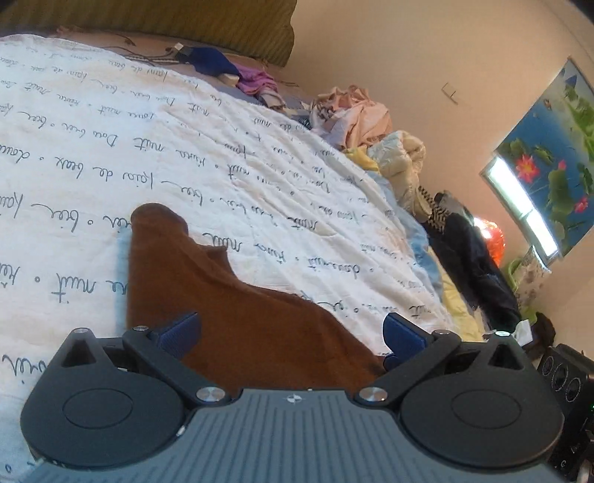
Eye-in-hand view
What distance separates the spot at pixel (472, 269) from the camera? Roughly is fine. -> I'd estimate 82 centimetres.
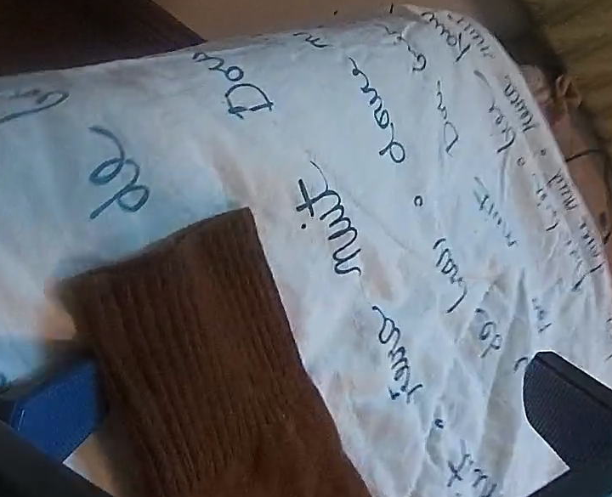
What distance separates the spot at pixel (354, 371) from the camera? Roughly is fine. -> I'd estimate 22 centimetres.
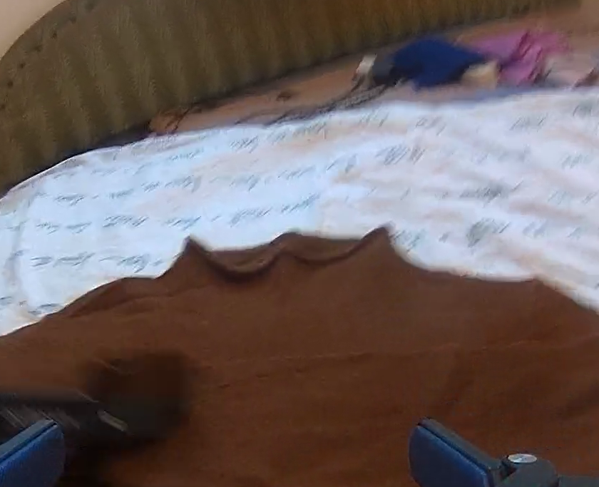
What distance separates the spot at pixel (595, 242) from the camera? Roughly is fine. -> I'd estimate 34 centimetres.
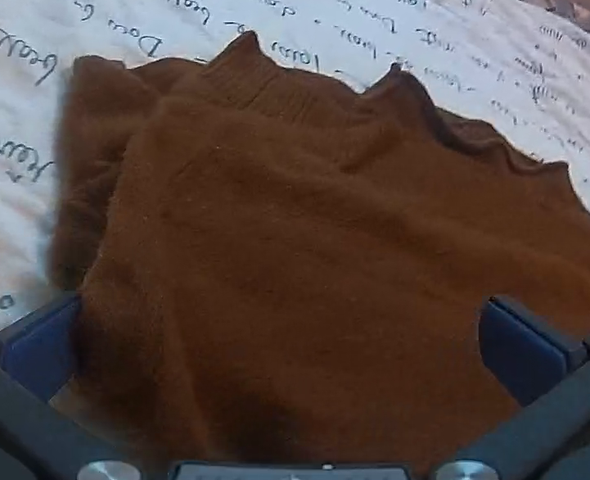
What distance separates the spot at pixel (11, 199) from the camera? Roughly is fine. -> I'd estimate 21 centimetres.
